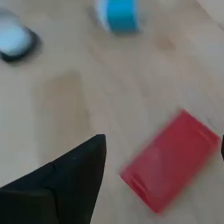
Could you tell me the width of the red block at (169, 159)?
Answer: Maybe 34 millimeters.
Next: overall length of the red block at (169, 159).
Answer: Roughly 60 millimeters.
Tell me the distance between the camera and the black-and-white roll at (11, 41).
Answer: It's roughly 221 millimeters from the lens.
From where the camera stands, is the red block at (169, 159) or the blue-and-white block at (118, 12) closer?
Answer: The red block, by the look of it.
